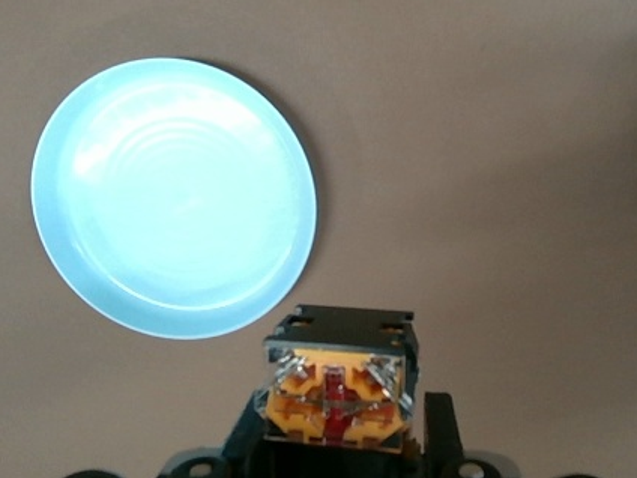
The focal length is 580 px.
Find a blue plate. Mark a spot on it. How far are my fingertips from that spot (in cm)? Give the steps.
Where the fingertips would meet: at (349, 443), depth ≈ 16.4 cm
Blue plate: at (175, 199), depth ≈ 38.6 cm
Forward = object depth - fingertip depth = 38.6 - 16.4 = 22.2 cm
Right of the fingertips ≈ -13.0 cm
Down from the fingertips ≈ -7.8 cm
Total distance = √(forward² + right² + down²) = √(22.2² + (-13.0)² + (-7.8)²) = 26.9 cm
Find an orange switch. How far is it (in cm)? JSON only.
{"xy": [340, 397], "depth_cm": 12.5}
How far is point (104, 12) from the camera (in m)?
0.36
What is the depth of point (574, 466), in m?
0.44
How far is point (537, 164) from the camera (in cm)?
38.8
